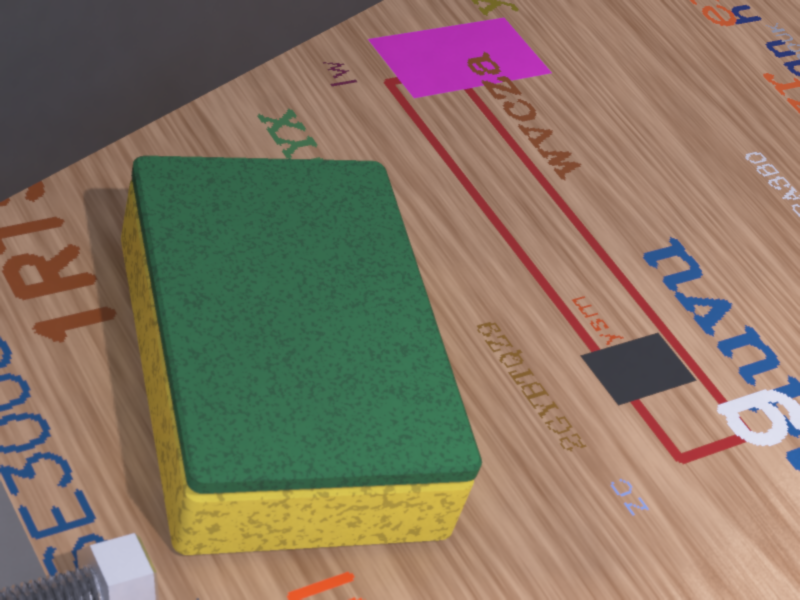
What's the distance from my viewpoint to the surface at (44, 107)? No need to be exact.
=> 17 inches
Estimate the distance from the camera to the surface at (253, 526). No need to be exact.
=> 14 inches
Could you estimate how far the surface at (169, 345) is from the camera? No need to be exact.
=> 15 inches
